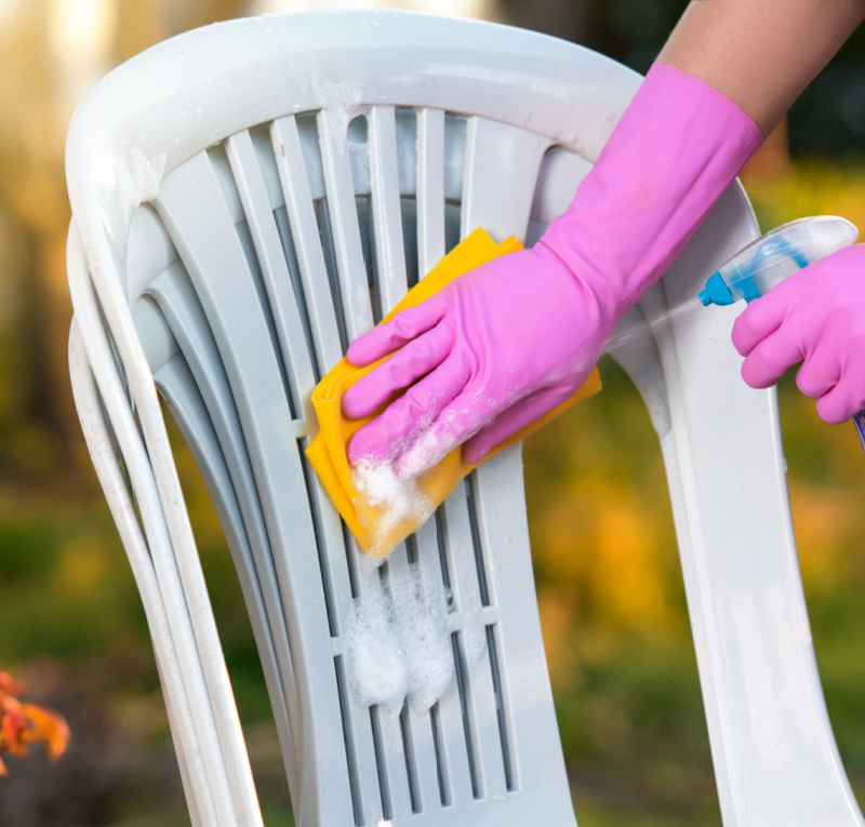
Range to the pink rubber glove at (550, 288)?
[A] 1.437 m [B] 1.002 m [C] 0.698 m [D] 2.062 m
[C]
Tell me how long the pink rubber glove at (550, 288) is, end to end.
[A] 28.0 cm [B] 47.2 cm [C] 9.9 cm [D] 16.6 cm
[A]
